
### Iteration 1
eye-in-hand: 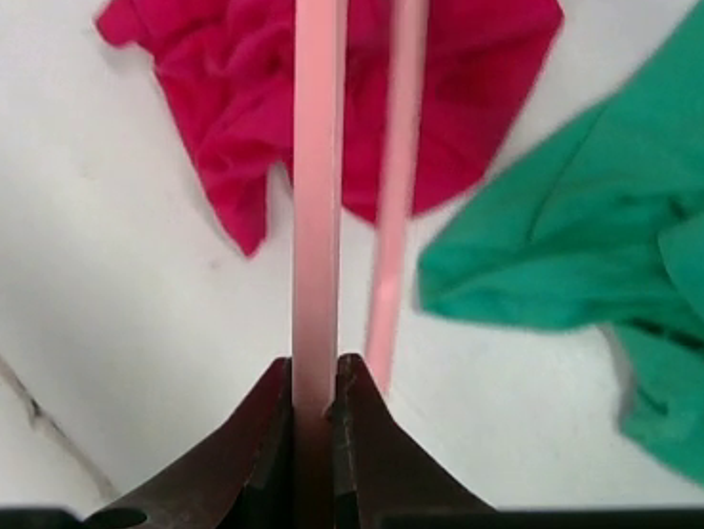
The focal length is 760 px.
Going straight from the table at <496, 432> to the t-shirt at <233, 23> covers 8.7 inches.

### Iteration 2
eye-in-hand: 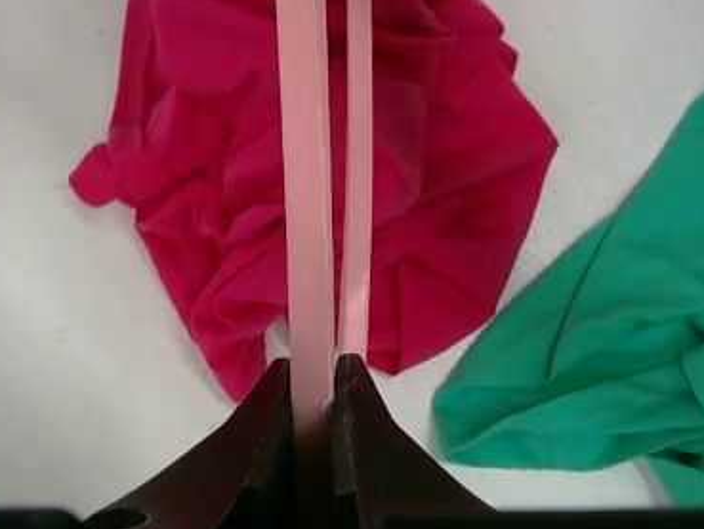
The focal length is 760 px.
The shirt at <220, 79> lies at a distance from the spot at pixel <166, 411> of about 6.0 inches.
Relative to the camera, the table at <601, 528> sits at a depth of 1.3 inches.
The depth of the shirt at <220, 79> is 11.8 inches.
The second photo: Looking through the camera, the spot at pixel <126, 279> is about 14.2 inches away.

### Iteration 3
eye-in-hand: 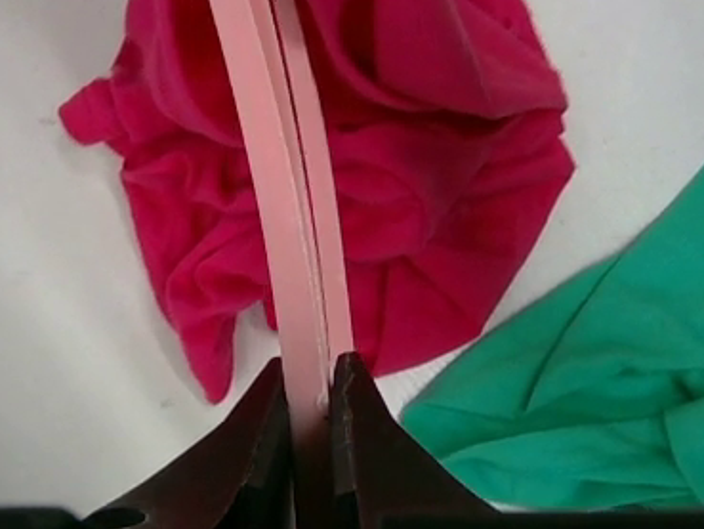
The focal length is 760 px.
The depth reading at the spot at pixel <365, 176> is 10.7 inches.
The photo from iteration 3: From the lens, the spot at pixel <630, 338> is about 12.7 inches away.

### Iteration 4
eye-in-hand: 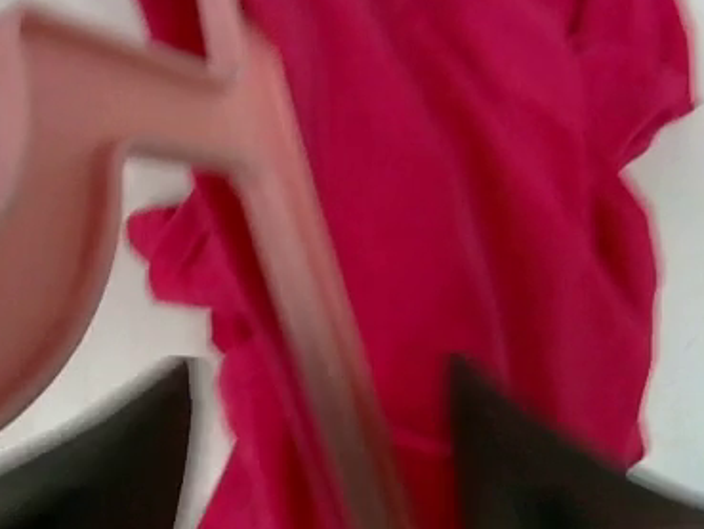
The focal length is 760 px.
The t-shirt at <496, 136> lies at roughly 11.0 inches from the camera.
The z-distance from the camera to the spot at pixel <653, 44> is 13.0 inches.
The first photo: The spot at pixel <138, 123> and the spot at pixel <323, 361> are 11.8 inches apart.
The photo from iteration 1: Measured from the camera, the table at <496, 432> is 14.2 inches away.
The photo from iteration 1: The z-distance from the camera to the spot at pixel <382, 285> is 14.4 inches.
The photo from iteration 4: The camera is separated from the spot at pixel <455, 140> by 11.0 inches.
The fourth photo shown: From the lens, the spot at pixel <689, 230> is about 13.2 inches away.
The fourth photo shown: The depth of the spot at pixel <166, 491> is 4.4 inches.
